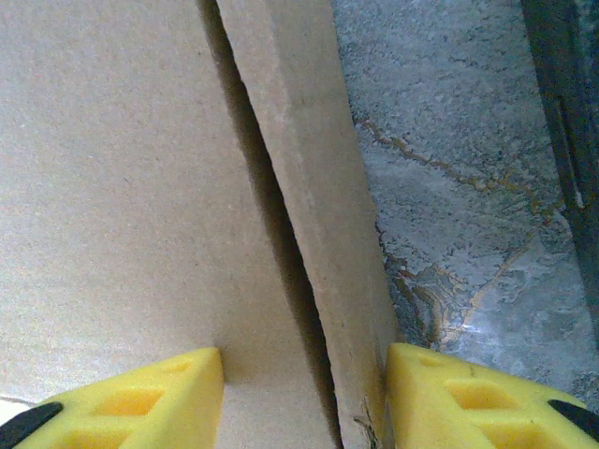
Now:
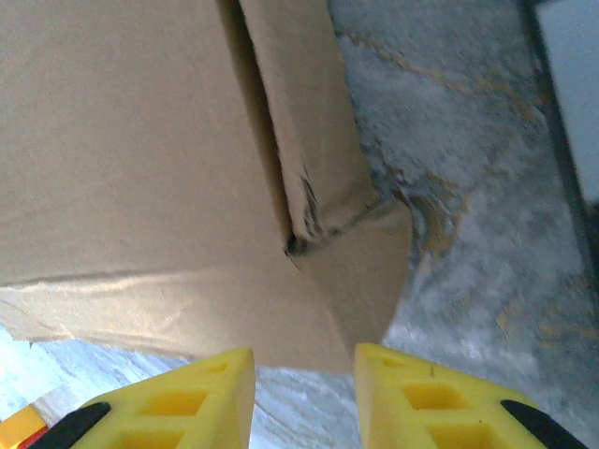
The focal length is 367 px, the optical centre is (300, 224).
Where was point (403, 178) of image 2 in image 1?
[407, 269]
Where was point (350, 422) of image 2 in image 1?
out of view
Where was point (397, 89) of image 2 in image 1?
[400, 177]
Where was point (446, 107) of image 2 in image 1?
[457, 201]
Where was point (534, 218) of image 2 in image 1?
[551, 319]
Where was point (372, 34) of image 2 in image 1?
[372, 115]
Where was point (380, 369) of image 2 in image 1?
on the gripper
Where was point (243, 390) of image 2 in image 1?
on the gripper
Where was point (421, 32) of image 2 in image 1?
[429, 119]
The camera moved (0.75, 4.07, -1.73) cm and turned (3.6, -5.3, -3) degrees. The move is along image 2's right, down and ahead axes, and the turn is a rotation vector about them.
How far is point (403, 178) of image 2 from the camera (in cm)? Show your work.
Same point in image 1: (407, 269)
Lens distortion: small
Corrected for the turn = (407, 269) rotated by (-3.6, 5.3, 3) degrees = (443, 301)
Parallax in y = 301 - 178 = 123 px
Pixels from centre = 301 - 224 = 77 px
Depth = (focal length * move down - pixels from centre * move ahead) / parallax = (367 * 4.07 - 77 * (-1.73)) / 123 = (1493.69 - (-133.21)) / 123 = 1626.9 / 123 = 13.2 cm
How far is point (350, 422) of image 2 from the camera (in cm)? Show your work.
Same point in image 1: out of view, so can't triangulate
Depth ≈ 17.9 cm
